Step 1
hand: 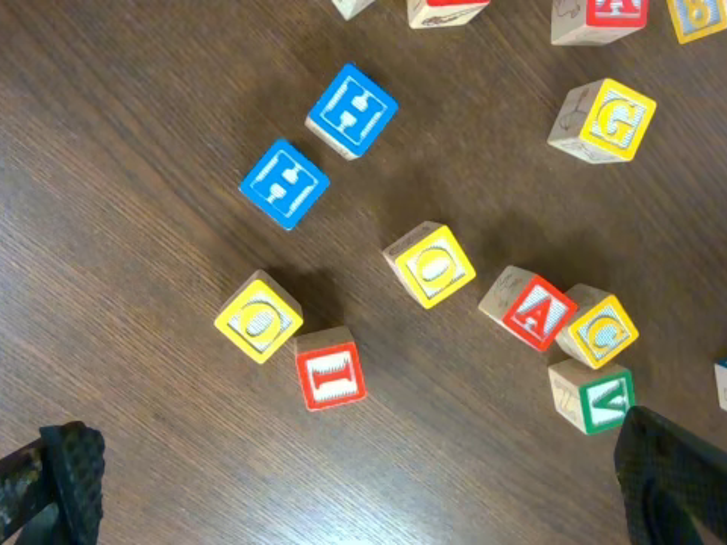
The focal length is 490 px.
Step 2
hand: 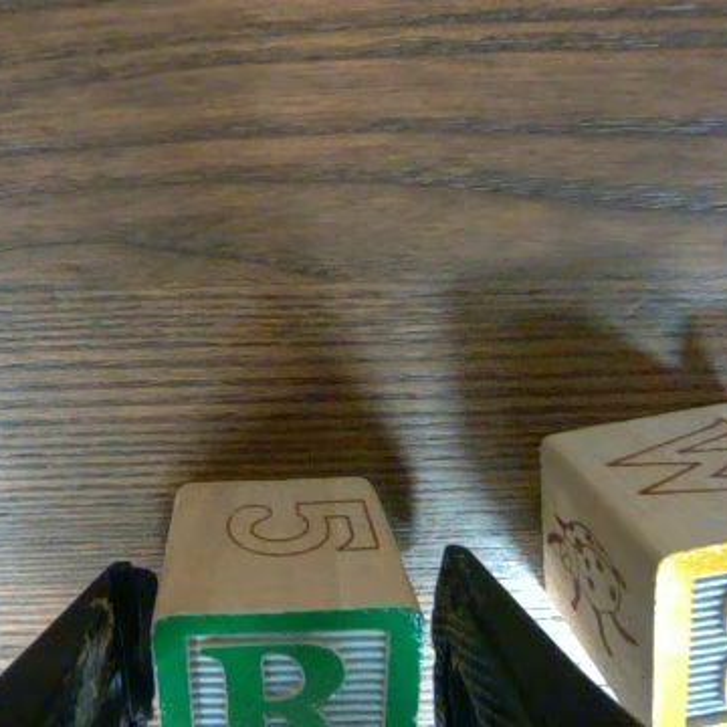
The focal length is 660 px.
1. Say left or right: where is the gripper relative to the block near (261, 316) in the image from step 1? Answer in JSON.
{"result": "right"}
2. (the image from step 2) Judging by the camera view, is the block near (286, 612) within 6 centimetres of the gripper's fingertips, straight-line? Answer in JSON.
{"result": true}
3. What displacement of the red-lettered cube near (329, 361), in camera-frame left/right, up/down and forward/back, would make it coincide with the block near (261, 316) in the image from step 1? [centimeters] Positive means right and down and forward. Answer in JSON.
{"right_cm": -3.2, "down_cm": -2.2, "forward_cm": -0.7}
